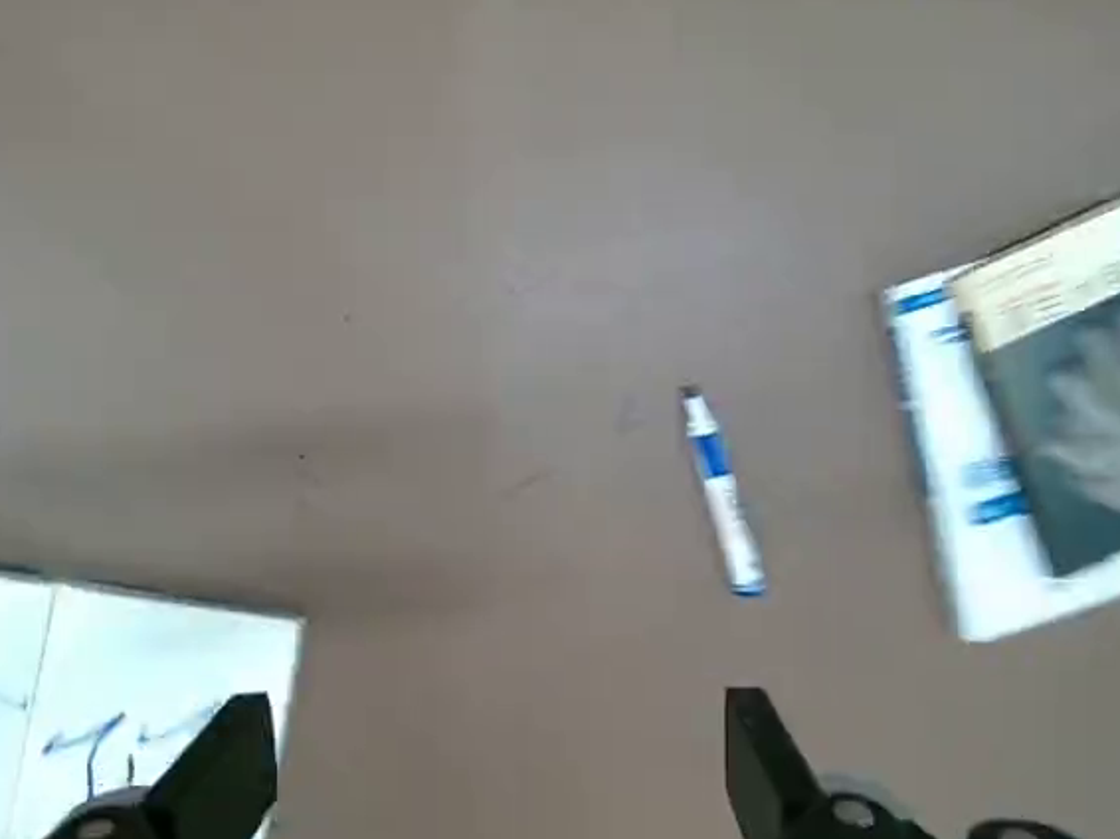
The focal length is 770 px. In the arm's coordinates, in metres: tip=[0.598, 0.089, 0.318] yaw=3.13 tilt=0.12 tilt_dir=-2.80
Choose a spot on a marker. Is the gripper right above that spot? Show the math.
Marker: pixel (746, 574)
Where the gripper would land: (480, 477)
Error right in the image ≈ 0.166 m
Error up in the image ≈ -0.065 m
Image right, in the arm's axes = (cos(yaw), sin(yaw)) = (cos(3.13), sin(3.13)) = (-1.000, 0.012)
Image up, in the arm's axes = (-sin(yaw), cos(yaw)) = (-0.012, -1.000)
Move = error right × image right + error up × image up = 0.166 × (-1.000, 0.012) + (-0.065) × (-0.012, -1.000) = (-0.165, 0.067) m
Goal = tip + move = (0.598, 0.089) + (-0.165, 0.067) = (0.433, 0.156) m
Length of the move = √((-0.165)² + 0.067²) = 0.178 m
Lined up (within 0.02 m)? 0.178 ≥ 0.02, so no
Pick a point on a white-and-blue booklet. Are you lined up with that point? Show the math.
White-and-blue booklet: pixel (60, 693)
Where the gripper would land: (480, 477)
Error right in the image ≈ -0.247 m
Error up in the image ≈ -0.120 m
Image right, in the arm's axes = (cos(yaw), sin(yaw)) = (cos(3.13), sin(3.13)) = (-1.000, 0.012)
Image up, in the arm's axes = (-sin(yaw), cos(yaw)) = (-0.012, -1.000)
Move = error right × image right + error up × image up = -0.247 × (-1.000, 0.012) + (-0.120) × (-0.012, -1.000) = (0.248, 0.117) m
Goal = tip + move = (0.598, 0.089) + (0.248, 0.117) = (0.846, 0.206) m
Length of the move = √(0.248² + 0.117²) = 0.274 m
Lined up (within 0.02 m)? 0.274 ≥ 0.02, so no
